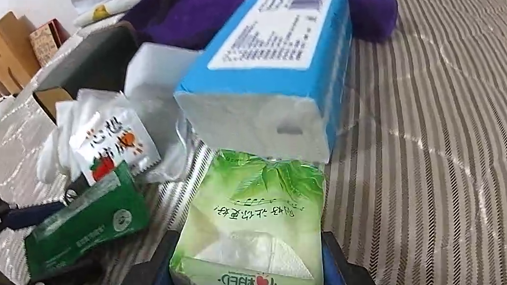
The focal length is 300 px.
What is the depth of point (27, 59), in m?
0.835
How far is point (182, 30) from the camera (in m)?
0.307
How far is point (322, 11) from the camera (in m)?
0.191
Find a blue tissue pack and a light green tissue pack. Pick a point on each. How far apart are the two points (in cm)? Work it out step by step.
Blue tissue pack: at (273, 58), depth ~ 16.6 cm
Light green tissue pack: at (253, 225), depth ~ 10.8 cm
Difference across the image ~ 8.3 cm
Depth difference = 16.6 - 10.8 = 5.8 cm
Total distance = sqrt(difference across the image**2 + depth difference**2) = sqrt(8.3**2 + 5.8**2) = 10.1 cm
